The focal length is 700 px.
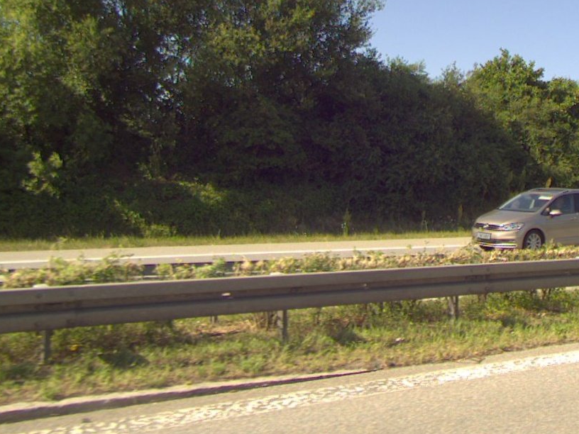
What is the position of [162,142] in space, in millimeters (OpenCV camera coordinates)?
(-4624, -2655, 25983)

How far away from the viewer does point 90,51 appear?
20.5 m

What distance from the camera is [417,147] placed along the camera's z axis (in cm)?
2628

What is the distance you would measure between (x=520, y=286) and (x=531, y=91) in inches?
1049

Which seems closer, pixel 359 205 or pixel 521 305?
pixel 521 305

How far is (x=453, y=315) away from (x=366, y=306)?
36.0 inches

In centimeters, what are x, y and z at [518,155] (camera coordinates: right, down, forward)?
(1052, -269, 3122)

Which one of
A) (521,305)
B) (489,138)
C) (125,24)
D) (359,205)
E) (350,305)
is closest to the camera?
(350,305)

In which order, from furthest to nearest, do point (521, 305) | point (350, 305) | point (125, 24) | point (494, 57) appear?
point (494, 57) > point (125, 24) > point (521, 305) > point (350, 305)

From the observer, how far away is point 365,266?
642cm

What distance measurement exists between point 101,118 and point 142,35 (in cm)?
405

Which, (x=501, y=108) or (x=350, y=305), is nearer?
(x=350, y=305)

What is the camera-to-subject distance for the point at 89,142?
24.5 m

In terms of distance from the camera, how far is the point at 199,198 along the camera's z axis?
2272 centimetres

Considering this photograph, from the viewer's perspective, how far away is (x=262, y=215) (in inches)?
933

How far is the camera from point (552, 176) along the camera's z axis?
31.2 m

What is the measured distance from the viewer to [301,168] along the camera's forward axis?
26.1 m

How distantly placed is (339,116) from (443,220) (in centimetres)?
553

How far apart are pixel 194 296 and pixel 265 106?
725 inches

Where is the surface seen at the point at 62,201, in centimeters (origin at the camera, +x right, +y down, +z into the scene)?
(-665, -45, 2119)

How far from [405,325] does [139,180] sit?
17.6 metres

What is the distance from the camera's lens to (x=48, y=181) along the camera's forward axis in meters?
20.3

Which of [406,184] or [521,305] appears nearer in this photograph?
[521,305]
